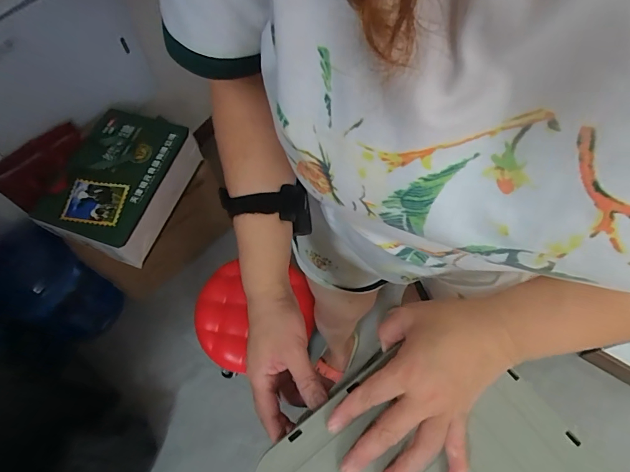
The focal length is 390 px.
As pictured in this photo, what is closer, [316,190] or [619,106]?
[619,106]

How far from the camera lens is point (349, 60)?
19.1 cm

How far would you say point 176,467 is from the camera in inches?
41.87

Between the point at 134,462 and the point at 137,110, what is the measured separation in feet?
3.274

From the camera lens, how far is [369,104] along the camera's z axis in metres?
0.195

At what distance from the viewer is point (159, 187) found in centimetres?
94.5

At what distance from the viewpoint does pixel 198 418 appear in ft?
3.734

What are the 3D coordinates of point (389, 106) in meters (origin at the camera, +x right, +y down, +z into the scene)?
(0.034, -0.060, 0.188)

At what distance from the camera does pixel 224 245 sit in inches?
53.76

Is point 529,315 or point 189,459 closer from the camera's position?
point 529,315

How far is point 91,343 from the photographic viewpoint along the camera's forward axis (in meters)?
1.118

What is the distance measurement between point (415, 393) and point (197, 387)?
1.057 meters

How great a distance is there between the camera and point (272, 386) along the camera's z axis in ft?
1.186

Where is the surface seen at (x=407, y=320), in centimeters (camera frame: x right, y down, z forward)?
(7.5, 6.9, 32.8)

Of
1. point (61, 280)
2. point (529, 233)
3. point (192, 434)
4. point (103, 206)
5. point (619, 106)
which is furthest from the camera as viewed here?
point (192, 434)

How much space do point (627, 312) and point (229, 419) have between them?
112.0 cm

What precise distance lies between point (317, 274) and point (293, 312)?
231 millimetres

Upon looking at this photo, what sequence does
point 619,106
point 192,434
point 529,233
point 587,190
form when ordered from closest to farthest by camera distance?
point 619,106 → point 587,190 → point 529,233 → point 192,434

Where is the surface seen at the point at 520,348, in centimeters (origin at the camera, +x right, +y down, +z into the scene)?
(14.7, 8.2, 29.3)

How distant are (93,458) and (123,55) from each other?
1103 millimetres

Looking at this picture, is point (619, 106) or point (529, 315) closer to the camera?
point (619, 106)

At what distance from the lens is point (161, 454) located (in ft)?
3.526

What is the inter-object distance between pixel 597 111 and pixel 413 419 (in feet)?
0.745
